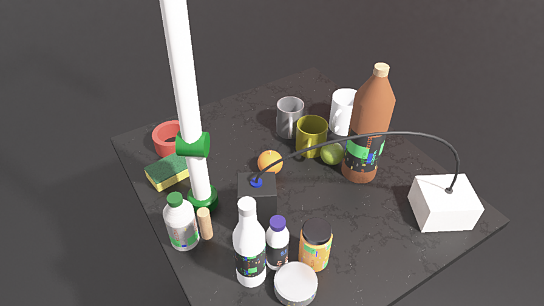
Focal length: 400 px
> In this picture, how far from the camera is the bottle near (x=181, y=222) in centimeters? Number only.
78.7
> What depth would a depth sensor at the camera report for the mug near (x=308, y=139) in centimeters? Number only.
100.5
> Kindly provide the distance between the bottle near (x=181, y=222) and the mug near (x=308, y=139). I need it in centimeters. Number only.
38.9
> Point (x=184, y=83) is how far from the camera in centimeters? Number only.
70.6
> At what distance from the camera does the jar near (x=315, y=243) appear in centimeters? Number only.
74.8
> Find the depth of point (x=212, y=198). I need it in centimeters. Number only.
91.5
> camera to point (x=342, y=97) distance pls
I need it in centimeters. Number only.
112.9
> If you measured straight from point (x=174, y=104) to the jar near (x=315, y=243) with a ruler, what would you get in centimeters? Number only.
172.0
